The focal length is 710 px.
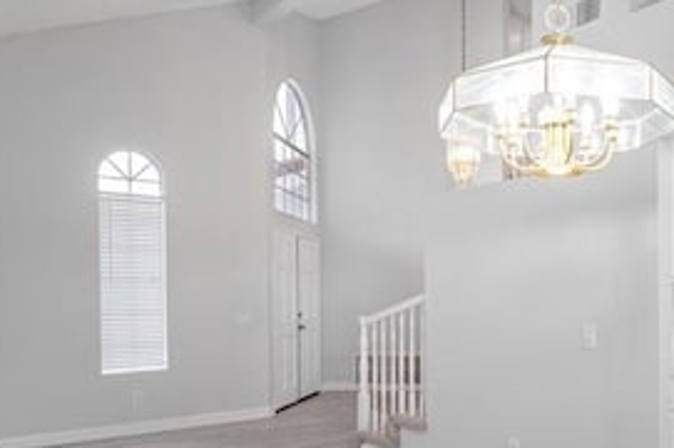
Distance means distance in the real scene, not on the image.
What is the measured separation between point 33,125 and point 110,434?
286 cm

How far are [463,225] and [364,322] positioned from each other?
4.91 feet

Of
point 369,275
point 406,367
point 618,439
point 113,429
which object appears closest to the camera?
point 618,439

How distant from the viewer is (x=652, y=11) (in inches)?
137

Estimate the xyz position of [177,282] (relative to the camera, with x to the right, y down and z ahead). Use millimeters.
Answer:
(-1527, 630, 7591)

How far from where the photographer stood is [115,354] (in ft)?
23.7

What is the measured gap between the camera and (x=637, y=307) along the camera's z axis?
3436 millimetres

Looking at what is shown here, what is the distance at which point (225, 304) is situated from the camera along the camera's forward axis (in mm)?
7824

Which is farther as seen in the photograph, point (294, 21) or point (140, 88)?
point (294, 21)

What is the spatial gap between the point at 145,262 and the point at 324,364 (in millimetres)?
3289

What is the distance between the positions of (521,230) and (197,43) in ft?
15.7

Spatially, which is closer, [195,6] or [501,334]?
[501,334]

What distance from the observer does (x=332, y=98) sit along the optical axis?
10190 mm

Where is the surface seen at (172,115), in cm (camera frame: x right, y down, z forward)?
(-154, -102, 769)

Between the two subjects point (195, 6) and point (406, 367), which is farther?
point (195, 6)

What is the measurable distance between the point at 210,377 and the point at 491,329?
13.3 feet

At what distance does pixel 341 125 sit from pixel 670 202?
6933mm

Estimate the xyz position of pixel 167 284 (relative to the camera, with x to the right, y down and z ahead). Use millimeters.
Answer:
(-1609, 650, 7534)

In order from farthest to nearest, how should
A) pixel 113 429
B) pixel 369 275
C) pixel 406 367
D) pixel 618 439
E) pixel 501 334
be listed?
1. pixel 369 275
2. pixel 113 429
3. pixel 406 367
4. pixel 501 334
5. pixel 618 439

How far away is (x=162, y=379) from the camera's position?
7396 mm

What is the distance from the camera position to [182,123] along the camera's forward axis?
7741 mm

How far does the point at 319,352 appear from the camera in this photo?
984cm

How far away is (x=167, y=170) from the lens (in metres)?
7.62
